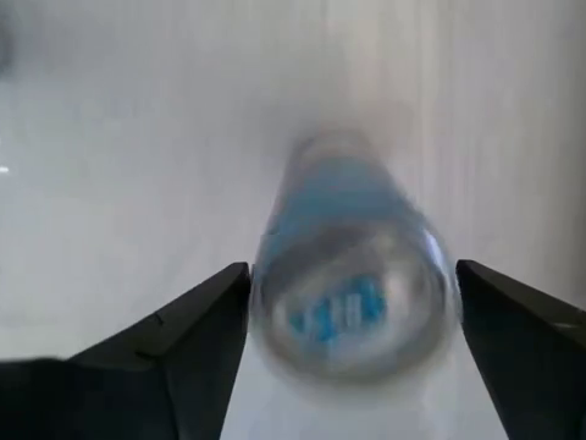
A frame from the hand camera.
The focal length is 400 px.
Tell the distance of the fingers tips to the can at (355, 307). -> 1.4 centimeters
